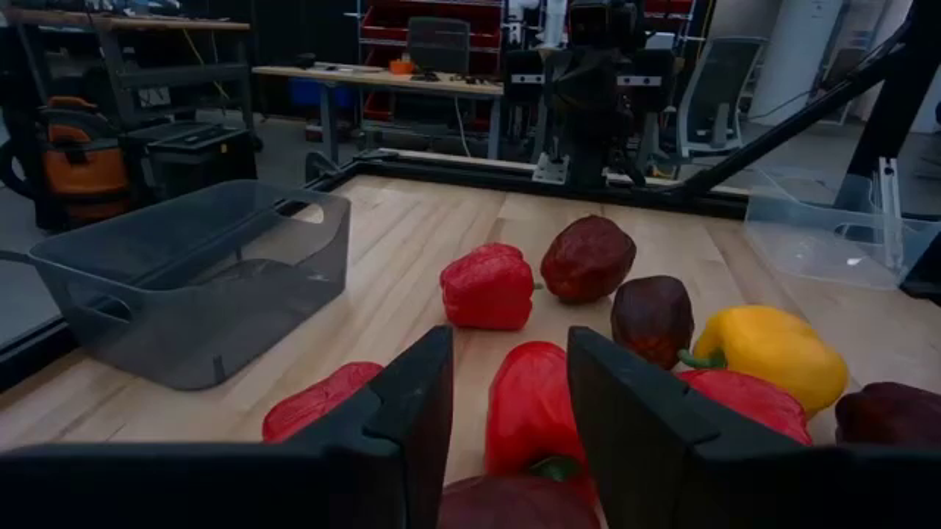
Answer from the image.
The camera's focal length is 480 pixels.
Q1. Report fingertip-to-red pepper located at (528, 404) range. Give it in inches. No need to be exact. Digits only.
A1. 5

